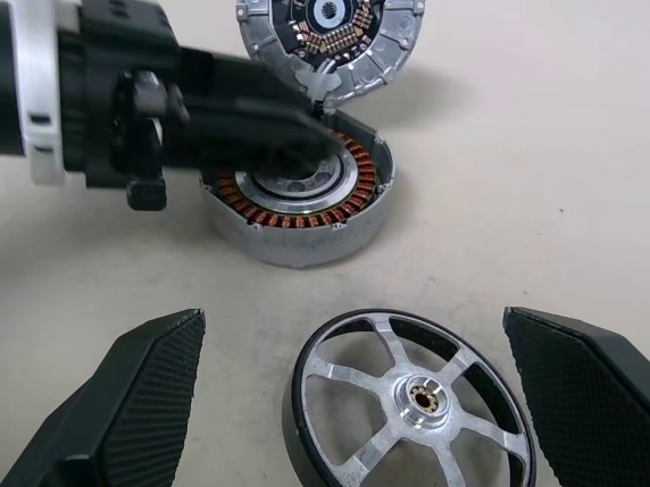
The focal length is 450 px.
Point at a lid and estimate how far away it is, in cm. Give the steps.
Location: (336, 50)
Endpoints: (250, 54), (408, 54)
Size in pixels = 408 - 250 = 158 px
Real size ≈ 7.8 cm
Distance = focal length * real size / size in pixels = 450 * 7.8 / 158 = 22.2 cm
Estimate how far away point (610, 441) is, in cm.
6.8
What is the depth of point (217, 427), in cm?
16.1
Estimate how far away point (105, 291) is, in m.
0.196
